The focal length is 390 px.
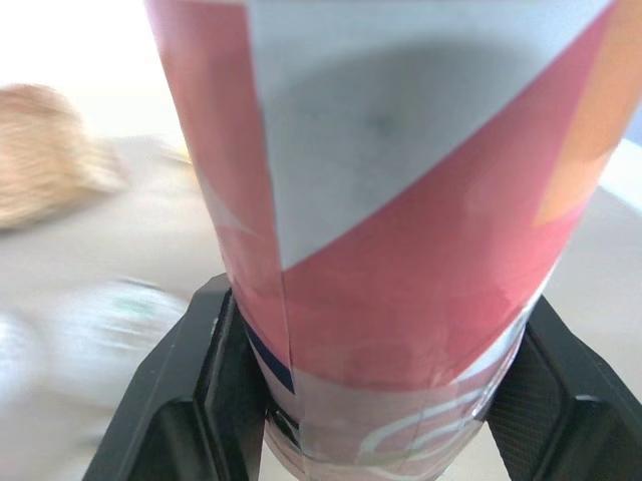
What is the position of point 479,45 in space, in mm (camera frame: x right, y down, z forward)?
(16, -20, 39)

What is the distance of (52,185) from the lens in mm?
369

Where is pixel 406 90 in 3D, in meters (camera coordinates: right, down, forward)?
(0.009, -0.016, 0.041)

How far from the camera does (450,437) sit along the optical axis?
0.067 m

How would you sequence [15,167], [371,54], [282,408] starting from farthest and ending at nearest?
[15,167]
[282,408]
[371,54]

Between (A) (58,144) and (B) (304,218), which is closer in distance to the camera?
(B) (304,218)

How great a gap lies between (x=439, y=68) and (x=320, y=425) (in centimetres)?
5.3

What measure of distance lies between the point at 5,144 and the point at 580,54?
429mm

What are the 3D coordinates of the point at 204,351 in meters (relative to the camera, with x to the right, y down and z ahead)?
(-0.019, 0.017, 0.061)

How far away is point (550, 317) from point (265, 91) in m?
0.061

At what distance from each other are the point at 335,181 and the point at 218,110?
17 mm

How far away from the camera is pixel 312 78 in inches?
1.63

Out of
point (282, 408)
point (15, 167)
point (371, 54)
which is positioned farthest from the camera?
point (15, 167)

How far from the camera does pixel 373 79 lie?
0.133 ft

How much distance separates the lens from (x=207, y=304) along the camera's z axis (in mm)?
70

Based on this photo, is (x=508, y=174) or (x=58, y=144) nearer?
(x=508, y=174)

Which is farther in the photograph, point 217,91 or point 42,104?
point 42,104

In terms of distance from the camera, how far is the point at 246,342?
0.067 meters

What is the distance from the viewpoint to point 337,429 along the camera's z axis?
61mm

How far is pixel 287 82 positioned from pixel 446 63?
0.66 inches

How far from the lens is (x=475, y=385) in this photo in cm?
6.1

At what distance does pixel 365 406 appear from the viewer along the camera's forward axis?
57 millimetres
